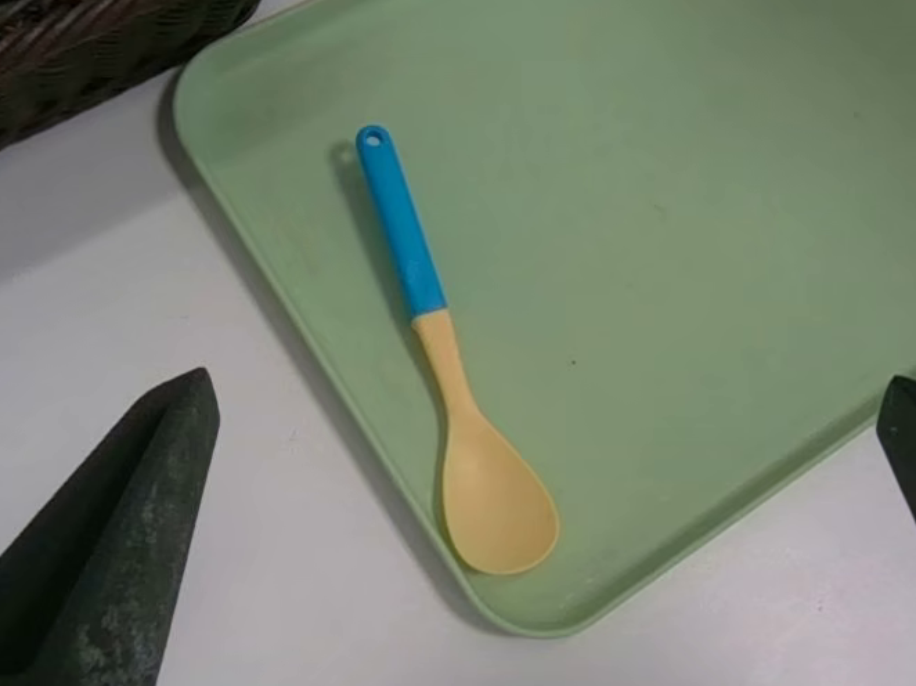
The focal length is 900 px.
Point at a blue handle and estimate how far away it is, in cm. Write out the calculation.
Pixel: (395, 206)
Edges: (368, 126), (428, 311)
Size in the image = sqrt((428 - 368)^2 + (311 - 126)^2) = 194 px
Physical size: about 7.8 cm
Distance from the camera = focal length * physical size / size in the image = 900 * 7.8 / 194 = 36.2 cm
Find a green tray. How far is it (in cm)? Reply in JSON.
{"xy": [770, 151], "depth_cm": 39.4}
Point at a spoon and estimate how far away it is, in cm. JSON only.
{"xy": [498, 506], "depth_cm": 33.4}
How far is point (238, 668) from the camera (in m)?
0.32
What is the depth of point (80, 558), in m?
0.09
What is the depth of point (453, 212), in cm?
36.2
